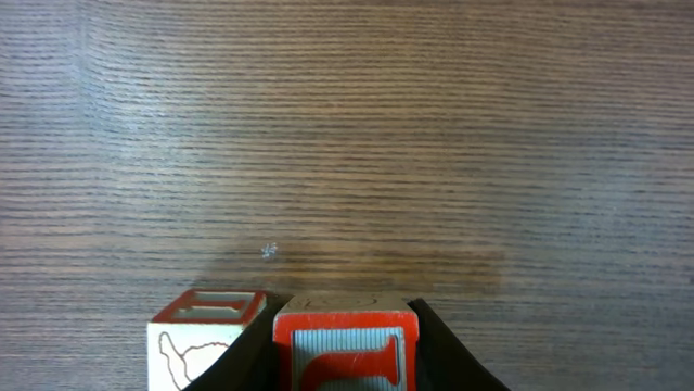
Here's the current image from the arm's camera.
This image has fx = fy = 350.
Which one's nearer, the spot at (136,260) or the red-marked cube located at (345,356)? the red-marked cube located at (345,356)
Camera distance of the spot at (535,169)? 13.1 cm
What is the direct line distance between the spot at (543,156) and the red-marked cube located at (345,356)? 10.6 cm
Tell me the distance from the viewpoint to the spot at (509,76). 12.8 cm
